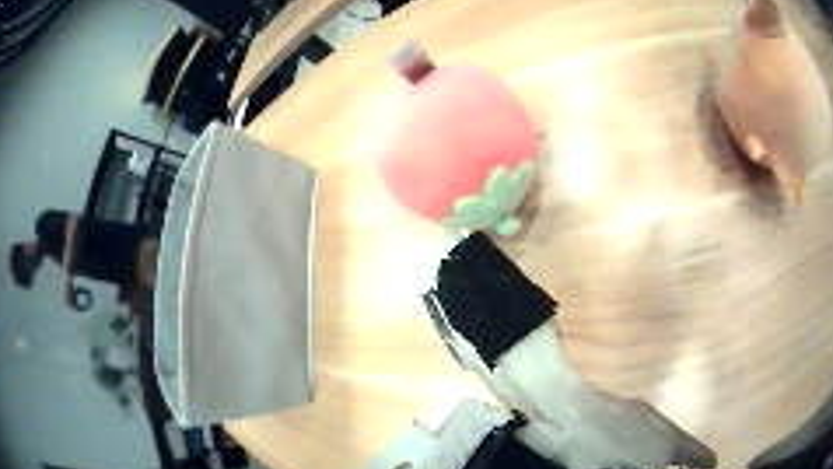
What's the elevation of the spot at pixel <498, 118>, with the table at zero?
It's 73mm up.
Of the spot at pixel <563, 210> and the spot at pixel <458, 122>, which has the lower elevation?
The spot at pixel <563, 210> is lower.
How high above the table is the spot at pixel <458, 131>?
It's 84mm up.
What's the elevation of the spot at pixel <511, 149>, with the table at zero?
Its height is 63mm.
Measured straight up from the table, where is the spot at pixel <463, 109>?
Its height is 86mm.
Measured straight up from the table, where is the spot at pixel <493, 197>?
Its height is 59mm.
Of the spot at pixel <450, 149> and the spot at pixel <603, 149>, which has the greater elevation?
It's the spot at pixel <450, 149>.
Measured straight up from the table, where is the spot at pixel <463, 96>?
Its height is 87mm.
